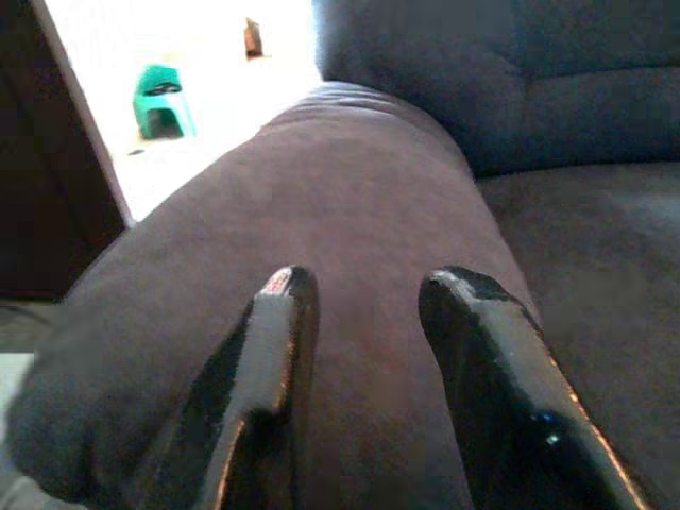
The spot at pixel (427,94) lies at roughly 0.58 metres from the camera.
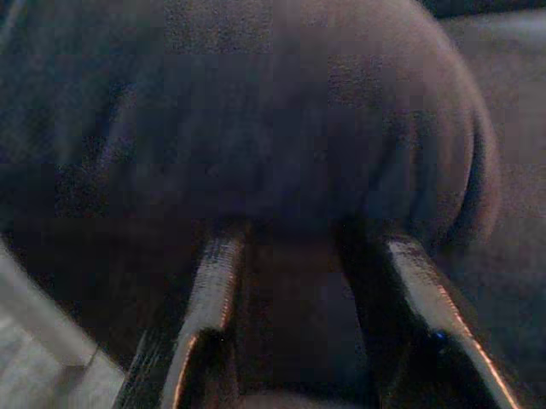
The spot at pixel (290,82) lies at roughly 0.09 metres from the camera.
